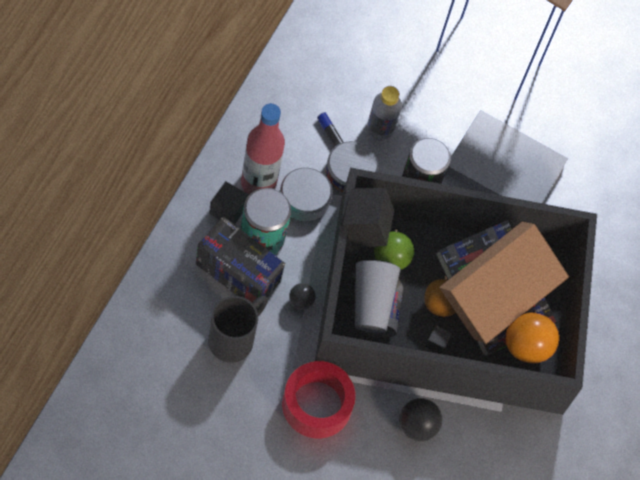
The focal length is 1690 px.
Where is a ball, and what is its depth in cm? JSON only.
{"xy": [302, 296], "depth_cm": 264.9}
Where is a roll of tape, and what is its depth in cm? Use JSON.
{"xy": [321, 376], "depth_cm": 261.1}
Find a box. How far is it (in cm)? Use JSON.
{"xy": [504, 282], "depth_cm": 257.5}
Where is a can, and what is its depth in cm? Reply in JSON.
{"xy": [267, 218], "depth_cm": 262.5}
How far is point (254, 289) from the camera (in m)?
2.617
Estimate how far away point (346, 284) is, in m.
2.709
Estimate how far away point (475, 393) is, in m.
2.633
